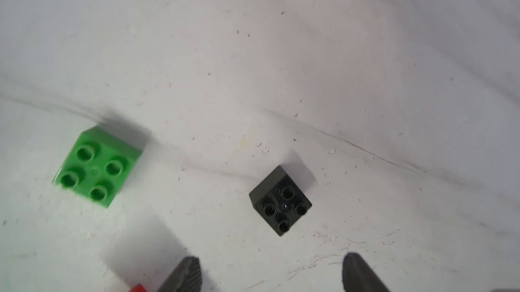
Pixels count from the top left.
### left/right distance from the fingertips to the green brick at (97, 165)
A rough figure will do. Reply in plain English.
I'd say 10 cm to the left.

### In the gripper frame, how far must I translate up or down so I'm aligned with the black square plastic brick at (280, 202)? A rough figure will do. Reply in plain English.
Move 4 cm down.

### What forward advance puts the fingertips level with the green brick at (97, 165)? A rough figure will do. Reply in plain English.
Around 6 cm to go.

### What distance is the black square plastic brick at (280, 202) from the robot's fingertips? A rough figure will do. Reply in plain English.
8 cm from the fingertips.

